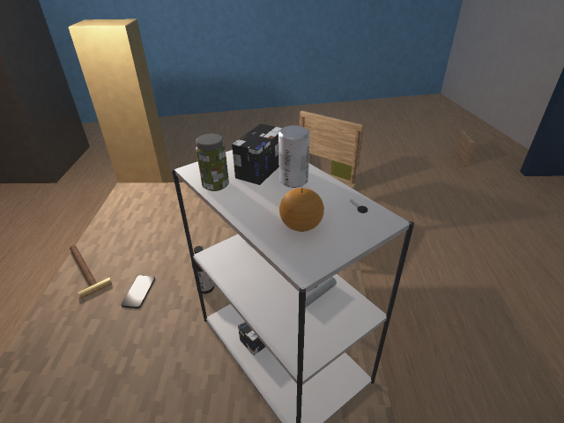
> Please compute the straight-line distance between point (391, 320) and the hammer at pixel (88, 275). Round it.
Around 1.55 m
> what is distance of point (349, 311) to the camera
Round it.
Around 0.91 m
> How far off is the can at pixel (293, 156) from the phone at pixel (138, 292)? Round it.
Around 0.88 m
